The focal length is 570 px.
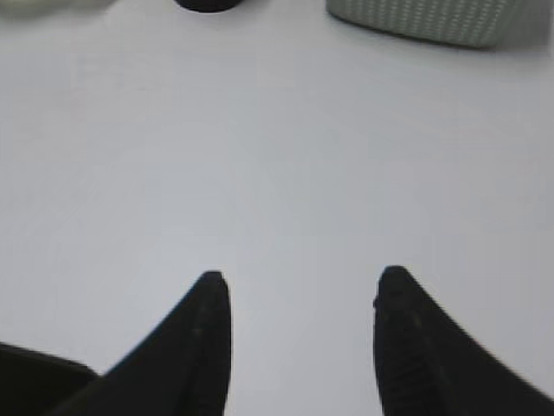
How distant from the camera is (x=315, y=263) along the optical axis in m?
0.380

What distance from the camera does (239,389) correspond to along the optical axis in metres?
0.336

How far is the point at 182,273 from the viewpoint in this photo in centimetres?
37.8

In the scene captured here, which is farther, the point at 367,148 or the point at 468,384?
the point at 367,148

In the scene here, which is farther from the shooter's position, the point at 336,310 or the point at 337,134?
the point at 337,134

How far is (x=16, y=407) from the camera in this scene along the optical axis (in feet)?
1.171

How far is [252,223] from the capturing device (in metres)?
0.399

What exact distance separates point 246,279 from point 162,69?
21.3 cm

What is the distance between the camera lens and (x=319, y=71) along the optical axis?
1.588 feet

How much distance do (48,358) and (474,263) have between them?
274 millimetres

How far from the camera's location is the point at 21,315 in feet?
1.202

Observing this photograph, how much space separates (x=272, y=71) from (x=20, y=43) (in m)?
0.219

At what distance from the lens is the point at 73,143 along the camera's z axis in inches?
17.43

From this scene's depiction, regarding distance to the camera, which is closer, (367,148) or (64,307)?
(64,307)

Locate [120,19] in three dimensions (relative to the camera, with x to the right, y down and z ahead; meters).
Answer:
(-0.141, -0.170, 0.523)

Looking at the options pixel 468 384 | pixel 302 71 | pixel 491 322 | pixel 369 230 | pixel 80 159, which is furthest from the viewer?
pixel 302 71

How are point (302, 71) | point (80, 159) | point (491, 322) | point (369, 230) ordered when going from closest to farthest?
point (491, 322) → point (369, 230) → point (80, 159) → point (302, 71)

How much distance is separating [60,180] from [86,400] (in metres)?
0.374

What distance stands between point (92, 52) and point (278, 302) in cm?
28.4

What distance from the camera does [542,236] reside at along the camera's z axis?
0.386m

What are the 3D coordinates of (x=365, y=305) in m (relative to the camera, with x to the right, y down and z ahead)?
(0.056, 0.062, 0.362)

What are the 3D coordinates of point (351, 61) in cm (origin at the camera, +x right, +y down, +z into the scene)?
(6.5, -12.8, 49.0)

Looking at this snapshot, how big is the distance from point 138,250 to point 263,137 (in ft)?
0.420
